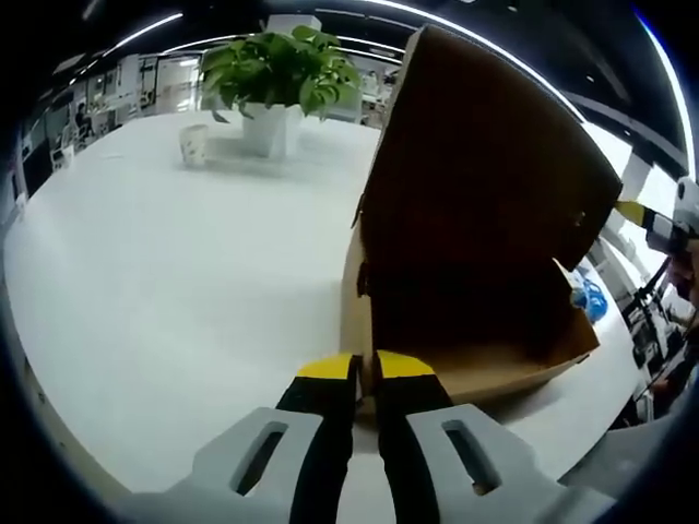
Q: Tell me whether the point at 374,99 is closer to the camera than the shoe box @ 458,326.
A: Nope.
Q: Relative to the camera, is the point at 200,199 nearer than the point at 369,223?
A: Nope.
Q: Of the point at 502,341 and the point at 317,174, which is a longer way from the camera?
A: point at 317,174
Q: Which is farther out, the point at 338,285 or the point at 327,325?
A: point at 338,285
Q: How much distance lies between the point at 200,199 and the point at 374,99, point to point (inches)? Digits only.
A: 123.0
